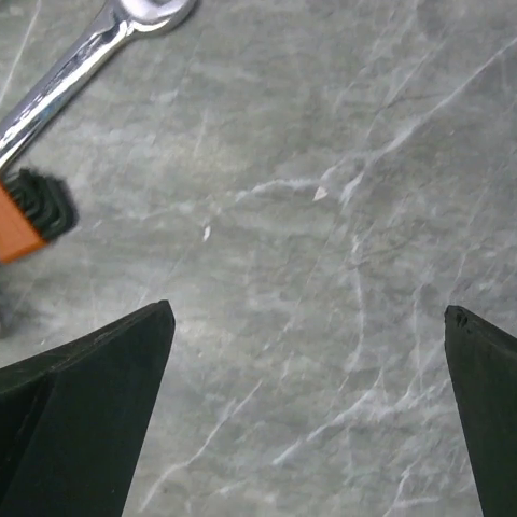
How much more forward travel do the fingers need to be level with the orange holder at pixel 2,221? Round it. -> Roughly 12 cm.
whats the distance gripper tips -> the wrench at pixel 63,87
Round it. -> Roughly 23 cm.
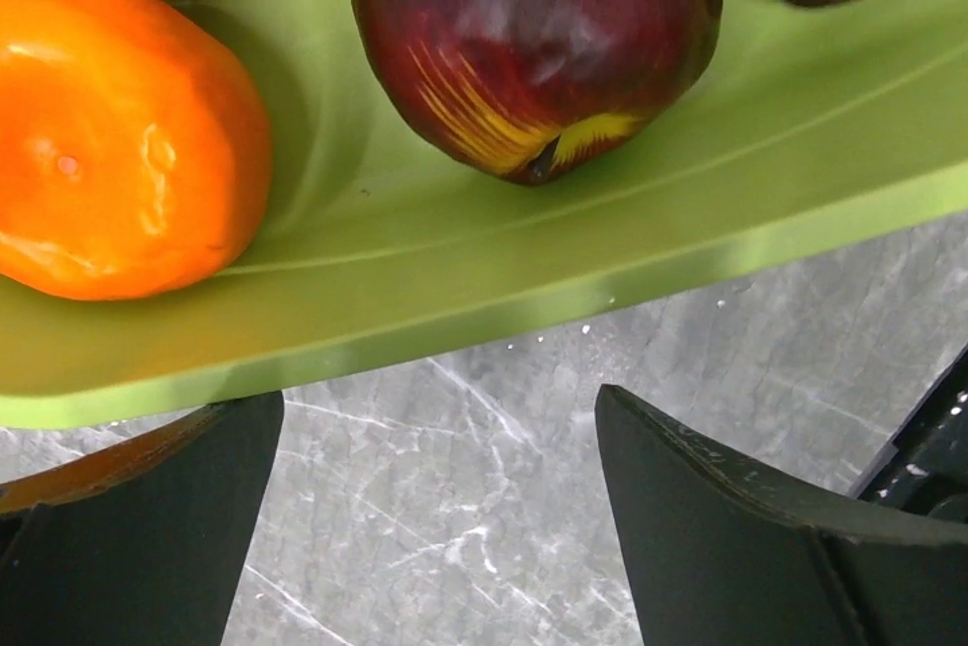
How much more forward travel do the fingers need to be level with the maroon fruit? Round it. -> Roughly 3 cm.
